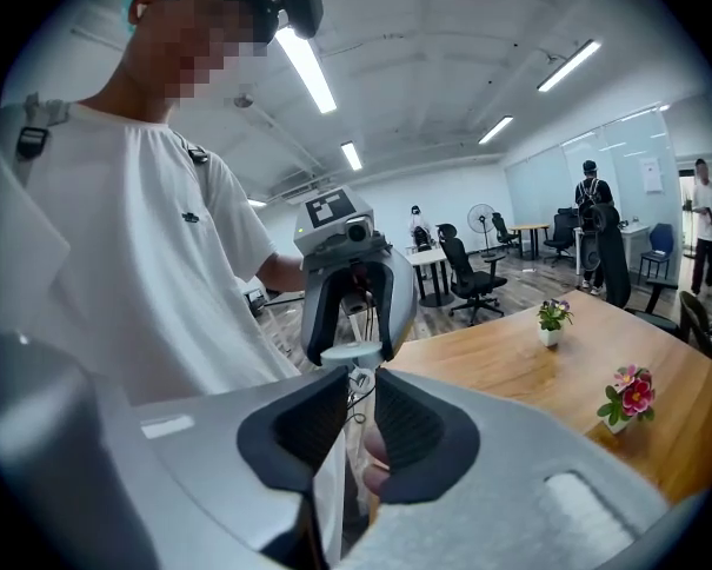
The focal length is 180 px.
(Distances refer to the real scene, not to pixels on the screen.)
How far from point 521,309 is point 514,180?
412.5 cm

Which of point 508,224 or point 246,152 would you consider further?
point 508,224

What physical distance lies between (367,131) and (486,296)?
4.081m

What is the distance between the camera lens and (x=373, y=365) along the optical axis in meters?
0.115

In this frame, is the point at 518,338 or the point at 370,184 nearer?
the point at 518,338

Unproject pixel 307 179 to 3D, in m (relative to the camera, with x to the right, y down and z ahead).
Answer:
(-1.339, -2.882, 4.369)

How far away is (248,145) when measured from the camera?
2544 mm

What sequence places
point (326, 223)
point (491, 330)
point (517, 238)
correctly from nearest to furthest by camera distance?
1. point (326, 223)
2. point (491, 330)
3. point (517, 238)

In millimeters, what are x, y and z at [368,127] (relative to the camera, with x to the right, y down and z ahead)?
(261, -3423, 3097)

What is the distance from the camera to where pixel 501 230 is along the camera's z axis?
11.976 feet

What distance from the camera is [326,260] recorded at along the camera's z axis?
0.192 m

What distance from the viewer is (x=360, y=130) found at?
3117 millimetres

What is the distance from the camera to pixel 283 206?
5.006 m

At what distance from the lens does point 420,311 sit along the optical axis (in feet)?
8.275

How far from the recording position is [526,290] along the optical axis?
1939 millimetres

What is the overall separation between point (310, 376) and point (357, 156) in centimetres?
373.2

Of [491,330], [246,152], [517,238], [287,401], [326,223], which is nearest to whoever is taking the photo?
[287,401]

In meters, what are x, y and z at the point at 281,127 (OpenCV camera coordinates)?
(-1.344, -2.785, 2.405)

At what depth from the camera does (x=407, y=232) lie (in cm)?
459.5

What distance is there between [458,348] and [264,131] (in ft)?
12.025

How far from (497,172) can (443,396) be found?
6.134 meters

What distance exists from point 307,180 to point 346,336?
166.68 inches

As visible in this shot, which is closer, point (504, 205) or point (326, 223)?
point (326, 223)
